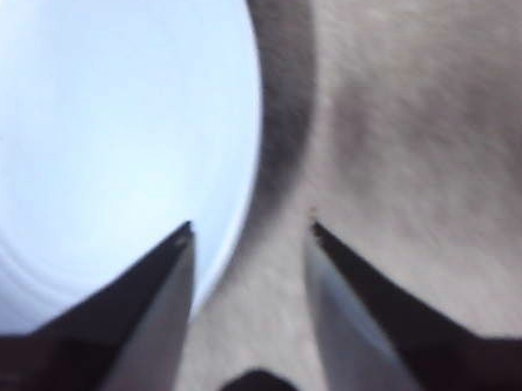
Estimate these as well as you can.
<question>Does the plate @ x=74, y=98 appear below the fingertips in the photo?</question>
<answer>no</answer>
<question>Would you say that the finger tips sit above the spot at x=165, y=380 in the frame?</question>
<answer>yes</answer>
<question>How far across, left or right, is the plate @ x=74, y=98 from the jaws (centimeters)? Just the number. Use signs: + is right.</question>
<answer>-7.6</answer>
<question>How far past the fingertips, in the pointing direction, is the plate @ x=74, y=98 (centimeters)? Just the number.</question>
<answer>11.2</answer>
